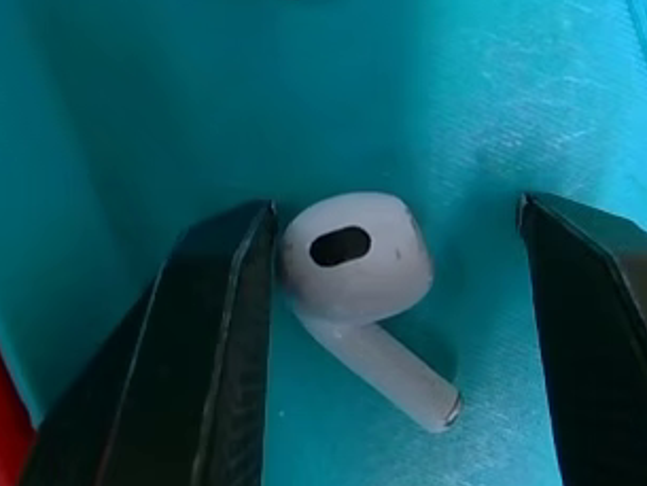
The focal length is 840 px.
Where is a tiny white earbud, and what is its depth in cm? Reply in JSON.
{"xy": [353, 270], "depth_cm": 9.4}
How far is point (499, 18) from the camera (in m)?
0.106
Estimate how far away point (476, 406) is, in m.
0.104
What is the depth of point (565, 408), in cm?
8.2
